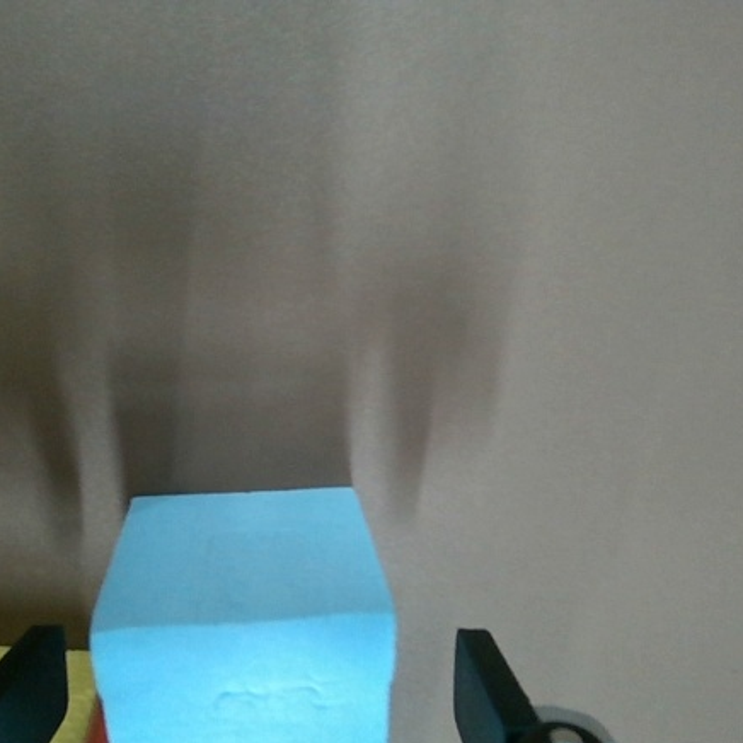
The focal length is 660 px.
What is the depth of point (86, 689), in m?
0.18
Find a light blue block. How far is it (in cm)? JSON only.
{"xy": [242, 667], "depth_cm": 12.4}
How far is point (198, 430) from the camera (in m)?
0.17
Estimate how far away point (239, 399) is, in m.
0.17
